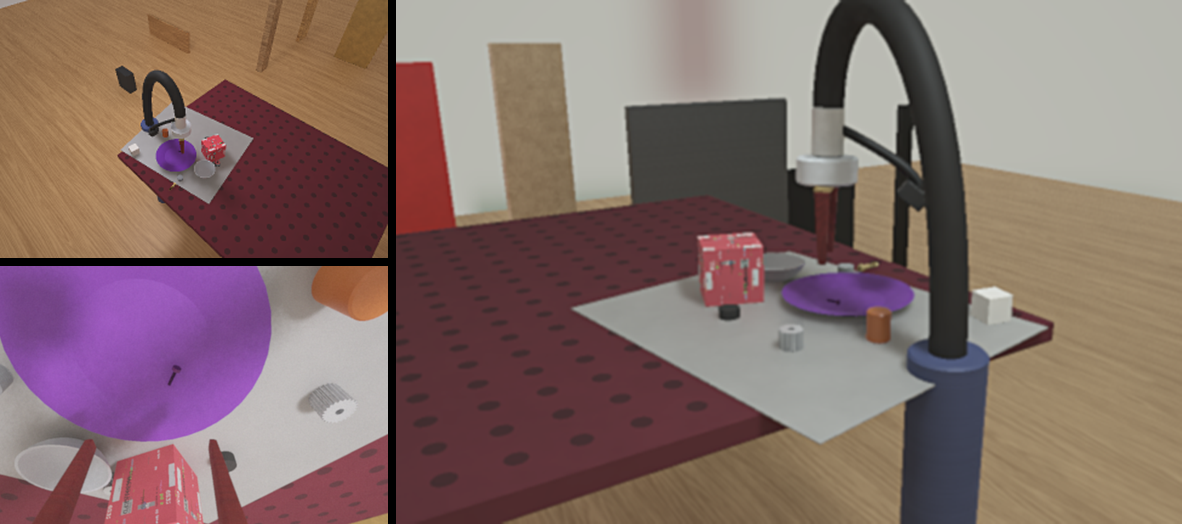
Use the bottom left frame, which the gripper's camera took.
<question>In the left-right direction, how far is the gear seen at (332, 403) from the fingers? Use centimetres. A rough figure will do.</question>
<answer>Right: 15 centimetres</answer>
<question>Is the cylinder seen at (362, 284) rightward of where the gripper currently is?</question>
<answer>Yes</answer>
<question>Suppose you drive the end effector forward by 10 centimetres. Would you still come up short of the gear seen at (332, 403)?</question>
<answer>No</answer>
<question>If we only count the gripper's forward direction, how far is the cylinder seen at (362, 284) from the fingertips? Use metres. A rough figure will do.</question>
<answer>0.03 metres</answer>
